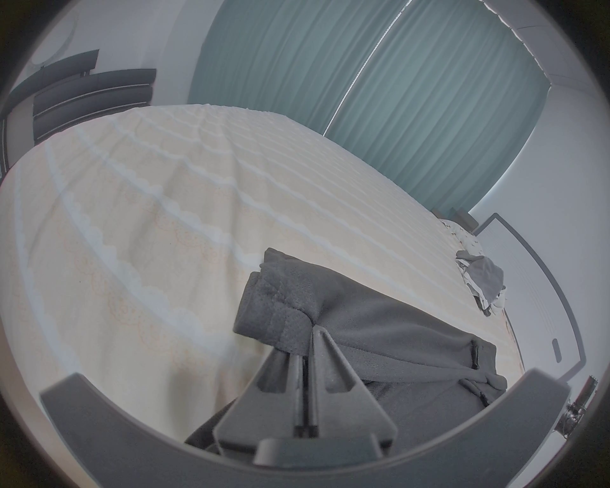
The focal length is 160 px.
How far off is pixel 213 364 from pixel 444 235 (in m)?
1.143

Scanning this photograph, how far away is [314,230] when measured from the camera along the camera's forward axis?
21.8 cm

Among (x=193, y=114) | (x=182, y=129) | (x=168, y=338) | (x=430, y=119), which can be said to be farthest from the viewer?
(x=430, y=119)

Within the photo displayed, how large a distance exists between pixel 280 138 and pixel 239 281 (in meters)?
0.492

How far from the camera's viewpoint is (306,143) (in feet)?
1.907

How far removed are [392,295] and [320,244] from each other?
122 millimetres

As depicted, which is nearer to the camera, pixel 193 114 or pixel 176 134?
pixel 176 134

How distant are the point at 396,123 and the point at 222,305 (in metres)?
1.680

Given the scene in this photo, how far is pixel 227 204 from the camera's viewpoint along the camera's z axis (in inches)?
6.82

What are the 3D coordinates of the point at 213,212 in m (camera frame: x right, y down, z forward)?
(-0.094, -0.033, 0.155)

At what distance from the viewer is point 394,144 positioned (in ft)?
3.961

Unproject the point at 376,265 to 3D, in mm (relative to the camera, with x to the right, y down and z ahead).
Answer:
(108, 31, 233)

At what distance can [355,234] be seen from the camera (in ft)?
0.858

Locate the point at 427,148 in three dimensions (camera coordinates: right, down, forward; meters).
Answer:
(1.096, -0.854, 1.127)

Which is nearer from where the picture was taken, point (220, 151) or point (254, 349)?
point (254, 349)

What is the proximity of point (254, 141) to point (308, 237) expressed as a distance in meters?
0.312

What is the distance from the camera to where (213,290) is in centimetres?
10.9

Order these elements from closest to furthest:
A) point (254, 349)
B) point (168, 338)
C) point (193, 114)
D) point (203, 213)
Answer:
point (168, 338)
point (254, 349)
point (203, 213)
point (193, 114)

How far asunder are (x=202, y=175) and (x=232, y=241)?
0.371 feet

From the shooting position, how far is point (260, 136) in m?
0.404

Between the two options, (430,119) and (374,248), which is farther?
(430,119)

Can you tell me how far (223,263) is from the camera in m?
0.128

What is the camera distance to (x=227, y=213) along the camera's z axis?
6.47 inches
